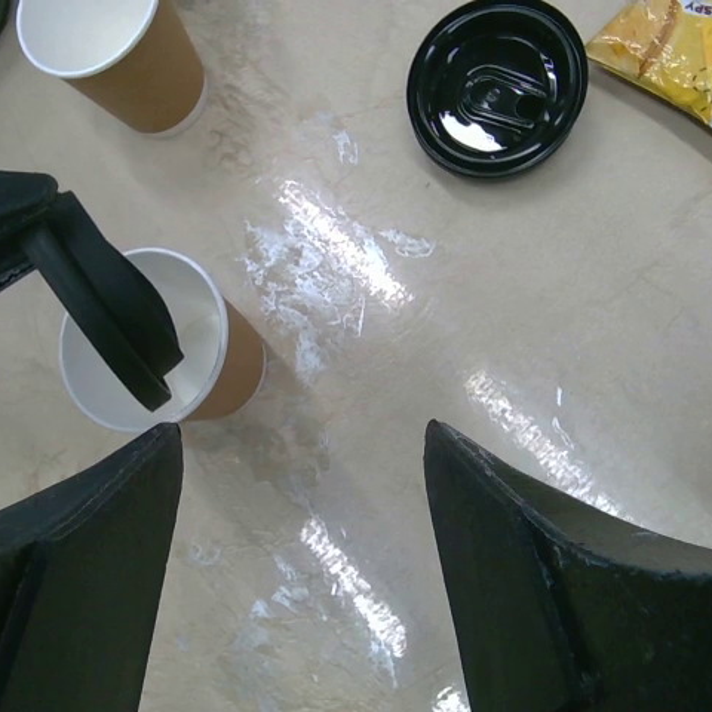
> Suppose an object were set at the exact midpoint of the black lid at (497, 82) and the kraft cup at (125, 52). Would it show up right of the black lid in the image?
no
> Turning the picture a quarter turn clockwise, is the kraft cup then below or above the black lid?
above
